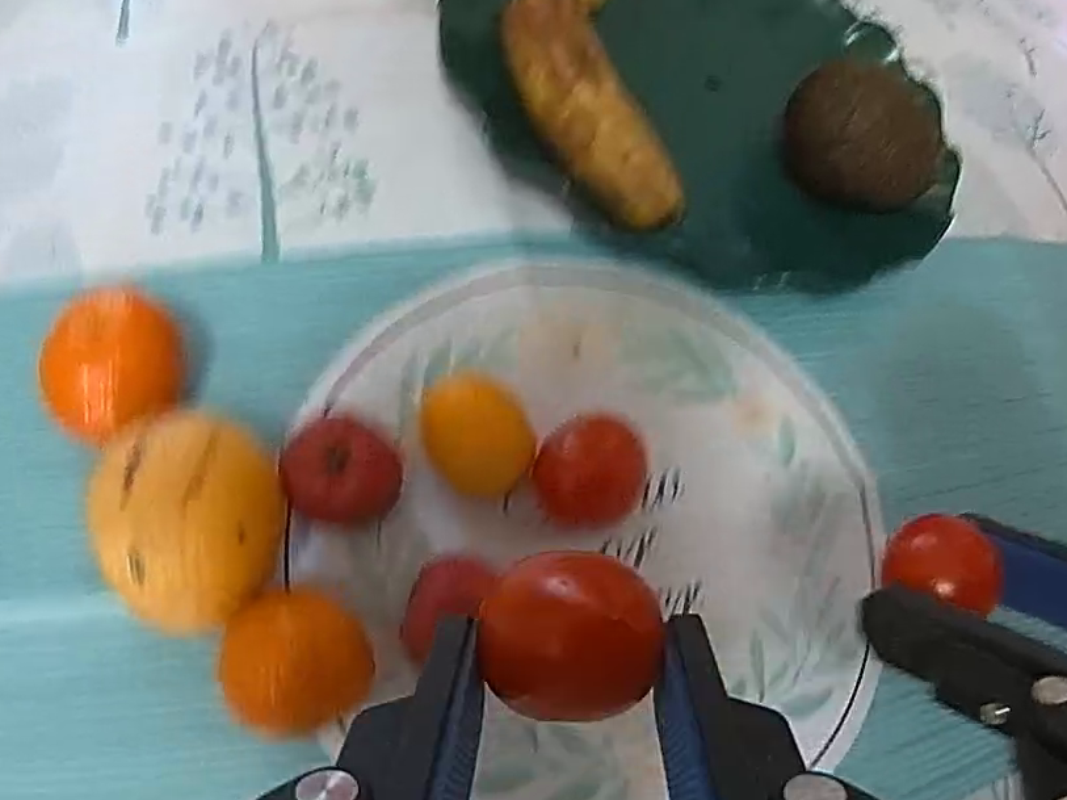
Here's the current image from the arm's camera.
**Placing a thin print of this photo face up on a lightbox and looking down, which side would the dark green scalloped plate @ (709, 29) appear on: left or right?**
right

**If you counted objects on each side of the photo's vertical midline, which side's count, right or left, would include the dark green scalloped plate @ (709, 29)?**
right

